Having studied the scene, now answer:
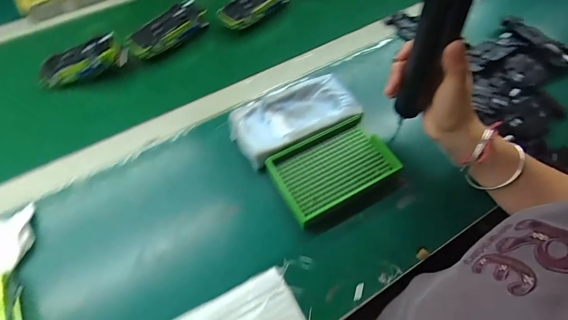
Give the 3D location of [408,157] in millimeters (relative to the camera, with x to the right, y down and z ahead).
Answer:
(156, -3, 397)

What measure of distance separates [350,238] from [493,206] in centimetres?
17.6

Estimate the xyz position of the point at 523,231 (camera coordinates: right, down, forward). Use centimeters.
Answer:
(16.7, 4.9, 22.0)

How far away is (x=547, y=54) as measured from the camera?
0.479 metres

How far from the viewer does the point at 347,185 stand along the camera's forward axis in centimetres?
37.5

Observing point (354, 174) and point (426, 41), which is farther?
point (354, 174)

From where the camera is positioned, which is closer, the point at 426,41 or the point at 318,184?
the point at 426,41

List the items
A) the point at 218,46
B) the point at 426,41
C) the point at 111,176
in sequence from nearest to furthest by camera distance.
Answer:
the point at 426,41
the point at 111,176
the point at 218,46

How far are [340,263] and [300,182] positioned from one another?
101mm

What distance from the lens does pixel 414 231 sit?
35.9 centimetres

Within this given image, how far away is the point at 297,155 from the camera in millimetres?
394

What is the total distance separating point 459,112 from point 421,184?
0.354ft

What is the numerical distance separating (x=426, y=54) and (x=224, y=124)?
26.4 cm

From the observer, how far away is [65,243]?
15.62 inches

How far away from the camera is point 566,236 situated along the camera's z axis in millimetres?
205

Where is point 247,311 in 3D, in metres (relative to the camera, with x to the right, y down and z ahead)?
(-0.036, 0.150, 0.313)

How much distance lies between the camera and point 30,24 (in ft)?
1.931

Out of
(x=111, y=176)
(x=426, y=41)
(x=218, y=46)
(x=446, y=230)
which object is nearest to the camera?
(x=426, y=41)

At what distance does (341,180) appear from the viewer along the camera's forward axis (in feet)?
1.241

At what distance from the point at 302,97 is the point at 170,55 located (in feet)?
1.203

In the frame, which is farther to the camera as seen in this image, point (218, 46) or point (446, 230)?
point (218, 46)

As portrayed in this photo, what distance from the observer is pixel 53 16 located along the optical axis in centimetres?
58.3

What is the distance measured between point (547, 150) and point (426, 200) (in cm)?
17.9
